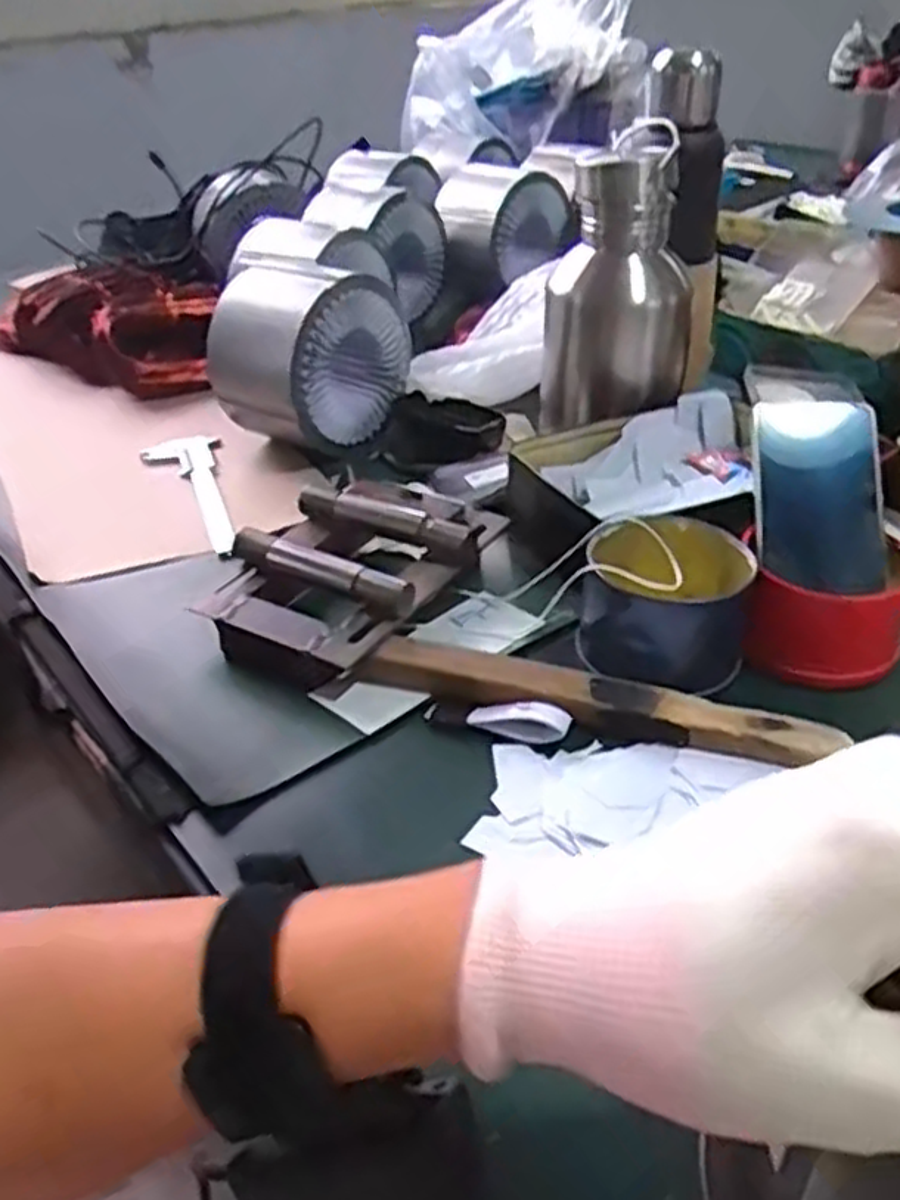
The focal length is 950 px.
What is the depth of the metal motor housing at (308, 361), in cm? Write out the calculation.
Endpoints: (206, 359), (411, 359)
Real size ≈ 18.5 cm
Size in pixels = 411 - 206 = 205 px
Depth = focal length × real size / size in pixels = 950 × 18.5 / 205 = 85.7 cm
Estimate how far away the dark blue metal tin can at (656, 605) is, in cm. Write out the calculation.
Endpoints: (672, 515), (672, 689)
Real size ≈ 10.6 cm
Size in pixels = 689 - 515 = 174 px
Depth = focal length × real size / size in pixels = 950 × 10.6 / 174 = 57.9 cm
